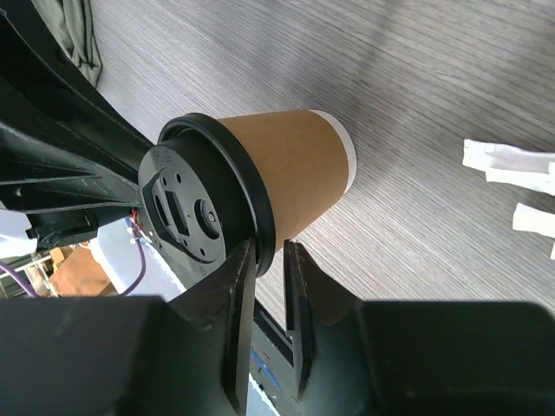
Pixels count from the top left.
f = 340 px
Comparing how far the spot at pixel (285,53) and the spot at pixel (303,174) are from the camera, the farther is the spot at pixel (285,53).
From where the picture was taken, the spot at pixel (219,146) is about 14.0 centimeters away.
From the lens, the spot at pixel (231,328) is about 6.9 centimeters away.
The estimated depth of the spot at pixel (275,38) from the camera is 21.5 centimeters.
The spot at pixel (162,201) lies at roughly 17.2 centimeters from the camera.
